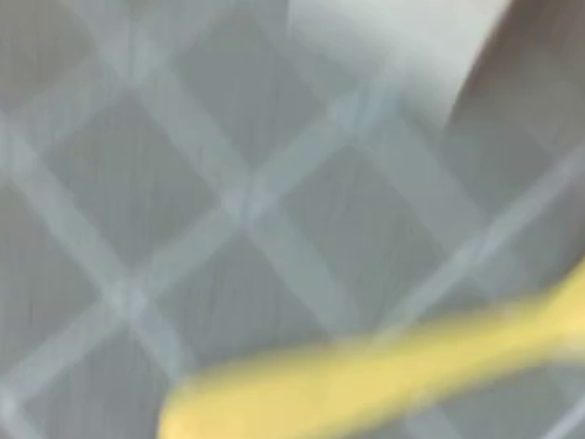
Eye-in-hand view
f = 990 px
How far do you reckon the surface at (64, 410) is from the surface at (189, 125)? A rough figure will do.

0.08 m

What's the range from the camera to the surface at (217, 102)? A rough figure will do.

0.27 m

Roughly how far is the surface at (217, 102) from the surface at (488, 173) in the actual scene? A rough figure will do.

0.07 m

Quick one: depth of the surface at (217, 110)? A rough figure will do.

0.27 m

